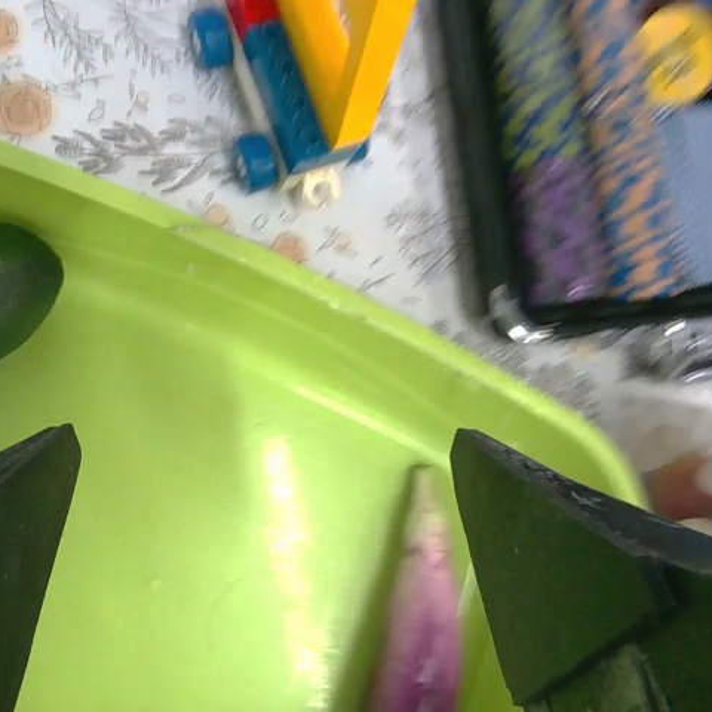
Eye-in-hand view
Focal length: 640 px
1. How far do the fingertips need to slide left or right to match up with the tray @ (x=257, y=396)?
Just about 0.5 centimeters left.
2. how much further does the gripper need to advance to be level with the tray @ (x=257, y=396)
Around 10.3 centimeters to go.
